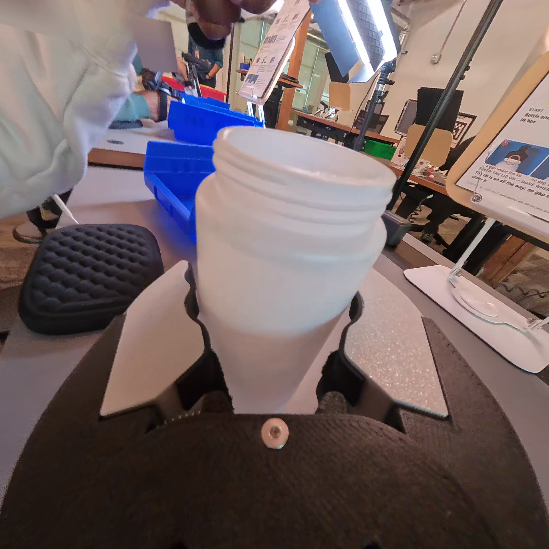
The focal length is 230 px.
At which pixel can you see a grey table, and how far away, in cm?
[101,190], 43.8 cm

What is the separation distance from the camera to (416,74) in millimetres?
4323

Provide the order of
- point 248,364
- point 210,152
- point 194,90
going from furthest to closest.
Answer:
point 194,90
point 210,152
point 248,364

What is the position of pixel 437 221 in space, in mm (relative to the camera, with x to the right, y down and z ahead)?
(1507, -490, 2128)

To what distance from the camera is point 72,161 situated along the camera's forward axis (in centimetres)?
26.4

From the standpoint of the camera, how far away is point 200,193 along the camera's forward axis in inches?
3.06

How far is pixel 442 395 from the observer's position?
62 mm

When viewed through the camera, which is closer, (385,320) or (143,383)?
(143,383)

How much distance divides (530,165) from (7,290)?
0.77 m

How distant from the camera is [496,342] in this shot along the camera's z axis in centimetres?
34.4

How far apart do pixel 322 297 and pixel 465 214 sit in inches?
87.68

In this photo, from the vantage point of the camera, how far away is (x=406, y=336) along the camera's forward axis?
79mm

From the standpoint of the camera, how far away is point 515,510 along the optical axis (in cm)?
4.3

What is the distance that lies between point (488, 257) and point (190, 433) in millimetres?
2181

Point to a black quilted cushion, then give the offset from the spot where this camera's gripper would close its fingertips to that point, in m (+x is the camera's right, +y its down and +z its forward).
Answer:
(86, 273), offset (-0.202, 0.007, 0.104)

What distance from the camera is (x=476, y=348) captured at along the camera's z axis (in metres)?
0.33

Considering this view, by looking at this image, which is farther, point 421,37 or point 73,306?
point 421,37

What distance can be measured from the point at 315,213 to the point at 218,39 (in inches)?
9.69

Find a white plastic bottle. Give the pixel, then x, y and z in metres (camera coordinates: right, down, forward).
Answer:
(285, 237), at (0.003, -0.010, 0.065)

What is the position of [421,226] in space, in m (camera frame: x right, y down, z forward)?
(1.486, -0.483, 2.321)
